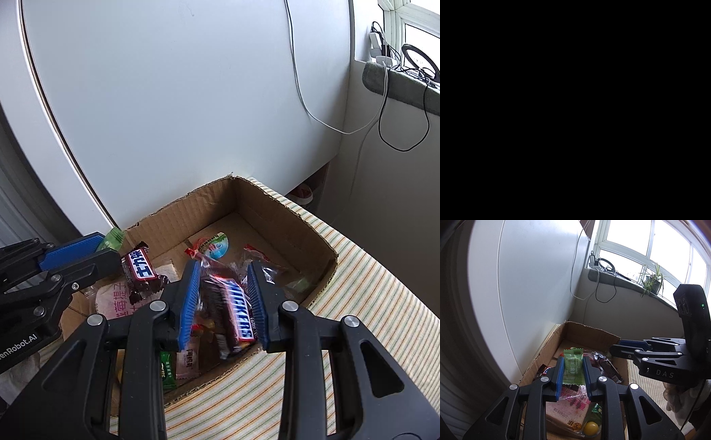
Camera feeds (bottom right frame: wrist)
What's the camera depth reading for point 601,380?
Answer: 7.5 centimeters
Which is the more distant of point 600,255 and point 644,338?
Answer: point 600,255
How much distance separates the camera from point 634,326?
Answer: 69.6 centimeters
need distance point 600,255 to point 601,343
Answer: 131.9 centimeters
